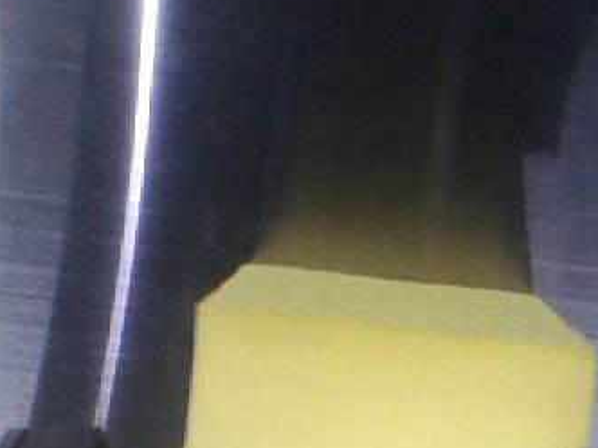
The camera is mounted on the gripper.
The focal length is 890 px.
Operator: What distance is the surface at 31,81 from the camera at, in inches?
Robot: 7.3 inches
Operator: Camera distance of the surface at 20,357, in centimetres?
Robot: 19.0 centimetres
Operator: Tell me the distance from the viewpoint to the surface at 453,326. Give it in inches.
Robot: 5.1 inches
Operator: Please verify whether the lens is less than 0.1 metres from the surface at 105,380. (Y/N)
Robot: N
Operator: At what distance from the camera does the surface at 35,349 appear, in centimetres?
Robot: 19.0 centimetres
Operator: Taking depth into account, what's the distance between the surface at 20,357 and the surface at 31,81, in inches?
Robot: 2.3 inches
